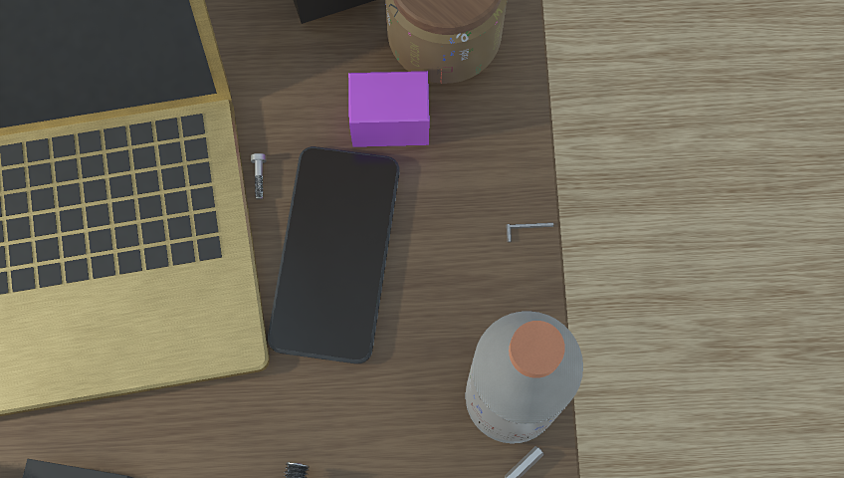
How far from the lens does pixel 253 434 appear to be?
850 mm

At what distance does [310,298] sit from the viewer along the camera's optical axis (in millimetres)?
867

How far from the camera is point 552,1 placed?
76.48 inches

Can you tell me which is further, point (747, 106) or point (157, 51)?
point (747, 106)

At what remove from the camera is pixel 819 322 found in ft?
5.926

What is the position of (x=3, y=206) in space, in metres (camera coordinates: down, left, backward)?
(-0.023, 0.302, -0.880)

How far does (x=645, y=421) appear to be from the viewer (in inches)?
69.55

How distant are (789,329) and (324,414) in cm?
113.0

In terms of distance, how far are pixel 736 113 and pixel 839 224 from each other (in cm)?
23.1

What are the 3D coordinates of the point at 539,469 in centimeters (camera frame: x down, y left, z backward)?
(15.9, -8.2, -84.4)

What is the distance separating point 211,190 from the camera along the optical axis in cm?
88.3

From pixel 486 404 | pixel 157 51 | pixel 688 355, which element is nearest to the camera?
pixel 486 404

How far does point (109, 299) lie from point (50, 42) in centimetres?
18.2

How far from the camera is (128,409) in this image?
33.62 inches

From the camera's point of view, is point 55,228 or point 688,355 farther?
point 688,355

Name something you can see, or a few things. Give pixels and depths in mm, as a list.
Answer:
- bottle (523, 375): 689 mm
- bolt (259, 173): 891 mm

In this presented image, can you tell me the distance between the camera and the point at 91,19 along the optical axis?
2.666 feet

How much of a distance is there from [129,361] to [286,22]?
11.11 inches
